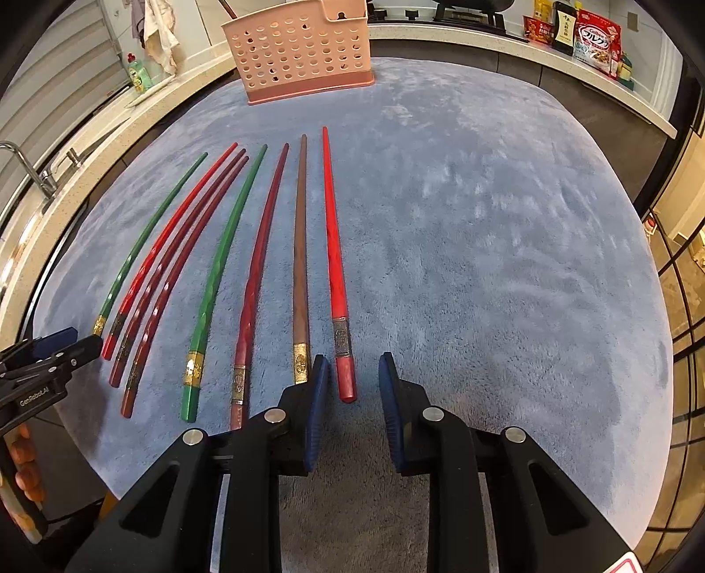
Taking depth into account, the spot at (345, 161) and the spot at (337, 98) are 15 centimetres apart.
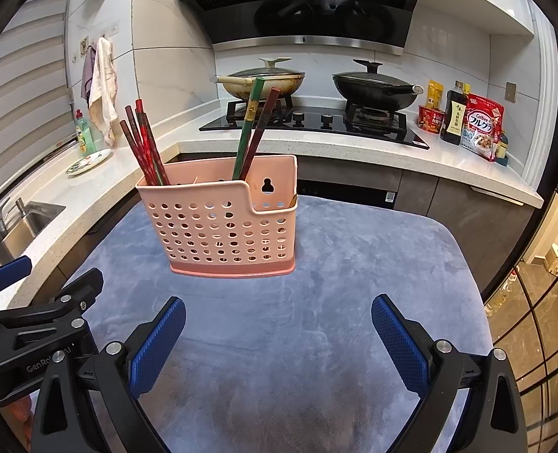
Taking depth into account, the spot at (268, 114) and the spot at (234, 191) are 9 centimetres apart.
